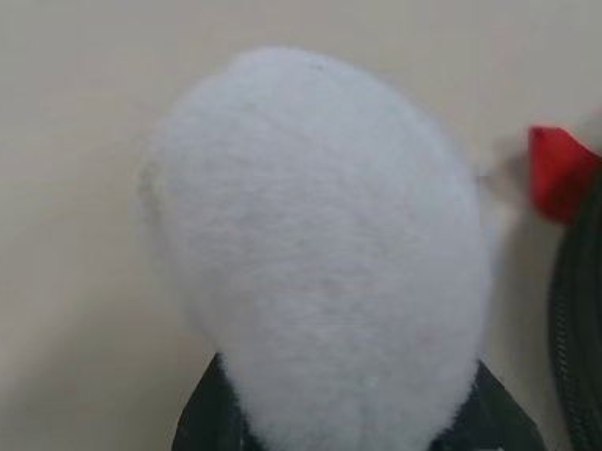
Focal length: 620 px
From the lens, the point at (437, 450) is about 61mm away.
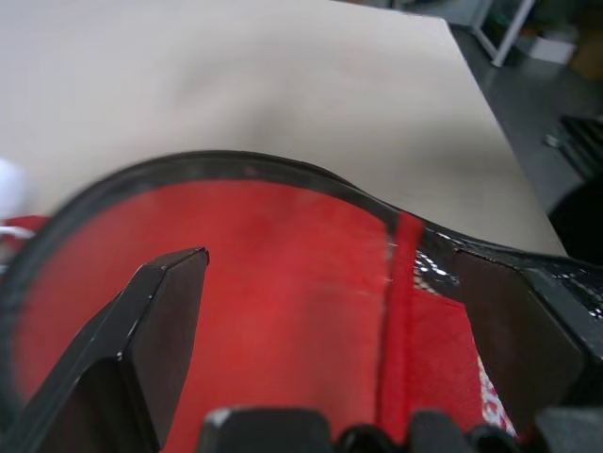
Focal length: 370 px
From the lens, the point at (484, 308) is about 87mm away.
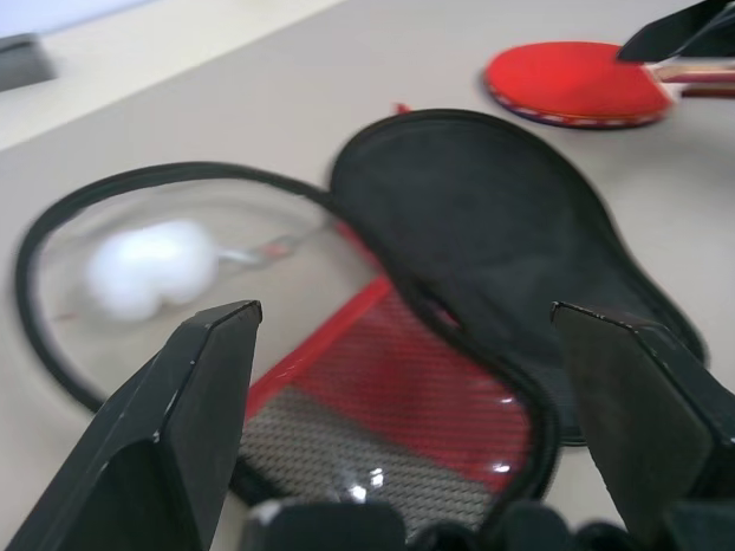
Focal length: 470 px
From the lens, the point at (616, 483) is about 76mm away.
